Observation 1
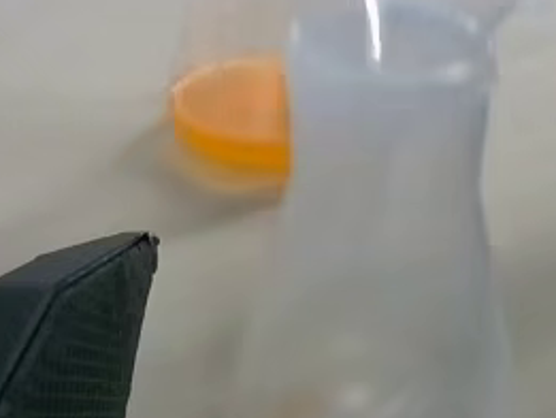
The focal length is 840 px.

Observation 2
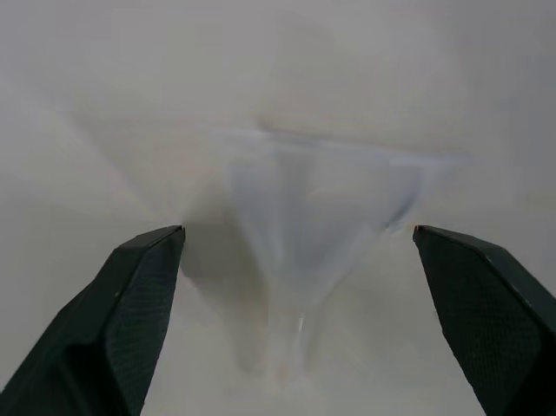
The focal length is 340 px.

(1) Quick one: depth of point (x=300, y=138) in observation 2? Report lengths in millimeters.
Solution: approximately 99 mm
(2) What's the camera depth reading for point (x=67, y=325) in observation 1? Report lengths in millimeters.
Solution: approximately 76 mm
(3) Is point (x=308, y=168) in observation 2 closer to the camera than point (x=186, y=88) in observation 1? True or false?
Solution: true
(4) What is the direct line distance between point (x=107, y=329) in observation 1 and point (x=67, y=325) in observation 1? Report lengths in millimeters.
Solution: approximately 11 mm
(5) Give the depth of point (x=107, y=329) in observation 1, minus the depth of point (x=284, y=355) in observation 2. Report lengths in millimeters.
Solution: -21 mm
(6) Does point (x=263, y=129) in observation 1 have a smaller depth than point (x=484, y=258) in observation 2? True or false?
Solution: false
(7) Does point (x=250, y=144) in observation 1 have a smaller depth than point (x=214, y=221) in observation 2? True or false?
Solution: false
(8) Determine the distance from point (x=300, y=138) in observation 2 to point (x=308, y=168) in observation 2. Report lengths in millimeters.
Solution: approximately 9 mm
